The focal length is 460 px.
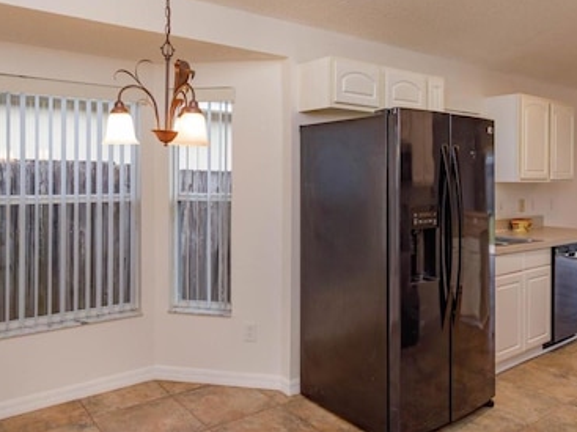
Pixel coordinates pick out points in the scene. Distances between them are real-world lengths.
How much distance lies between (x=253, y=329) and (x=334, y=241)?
0.88 meters

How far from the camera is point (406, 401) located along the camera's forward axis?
2.53 metres

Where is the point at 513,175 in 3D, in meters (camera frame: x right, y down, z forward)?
(2.03, -0.38, 4.32)

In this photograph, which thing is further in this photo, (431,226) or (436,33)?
(436,33)

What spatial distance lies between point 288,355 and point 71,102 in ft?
7.13

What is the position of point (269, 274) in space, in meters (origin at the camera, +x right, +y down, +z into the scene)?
(-0.14, 0.39, 3.16)

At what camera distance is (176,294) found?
328 cm

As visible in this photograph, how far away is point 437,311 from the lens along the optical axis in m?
2.64

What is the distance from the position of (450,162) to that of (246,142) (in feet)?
4.29

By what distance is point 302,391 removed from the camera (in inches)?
124

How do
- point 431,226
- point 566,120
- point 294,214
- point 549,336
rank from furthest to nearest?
point 566,120 → point 549,336 → point 294,214 → point 431,226

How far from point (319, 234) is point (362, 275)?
42 cm

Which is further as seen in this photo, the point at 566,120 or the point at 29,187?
the point at 566,120

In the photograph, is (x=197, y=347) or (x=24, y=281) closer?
(x=24, y=281)

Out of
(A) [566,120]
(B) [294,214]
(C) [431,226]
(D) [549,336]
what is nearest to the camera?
(C) [431,226]

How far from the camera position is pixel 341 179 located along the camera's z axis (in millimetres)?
2757

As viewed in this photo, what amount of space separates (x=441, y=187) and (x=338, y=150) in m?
0.61

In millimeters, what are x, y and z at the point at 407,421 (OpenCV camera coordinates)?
(623, 1082, 2551)

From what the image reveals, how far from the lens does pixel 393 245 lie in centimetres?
249

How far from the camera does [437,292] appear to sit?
8.63 feet

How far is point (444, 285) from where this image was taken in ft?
8.68

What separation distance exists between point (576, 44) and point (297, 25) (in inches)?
105

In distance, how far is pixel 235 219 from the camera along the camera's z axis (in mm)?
3170
